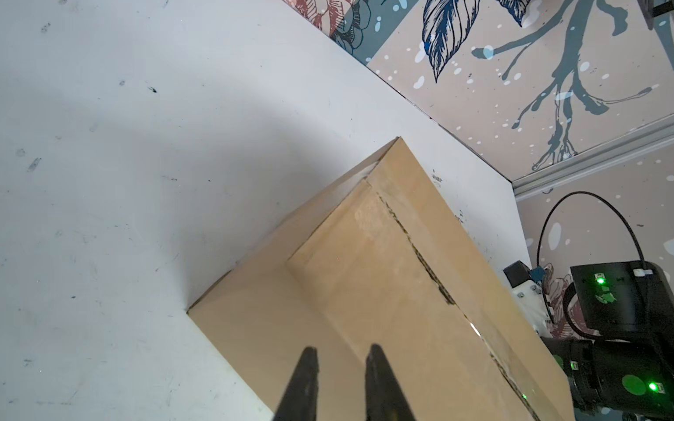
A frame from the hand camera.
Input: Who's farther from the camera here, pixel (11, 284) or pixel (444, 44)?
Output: pixel (444, 44)
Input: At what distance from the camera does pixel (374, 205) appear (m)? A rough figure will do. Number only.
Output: 0.16
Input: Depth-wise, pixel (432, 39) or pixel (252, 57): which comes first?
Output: pixel (252, 57)
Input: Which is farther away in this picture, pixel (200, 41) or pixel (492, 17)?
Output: pixel (492, 17)
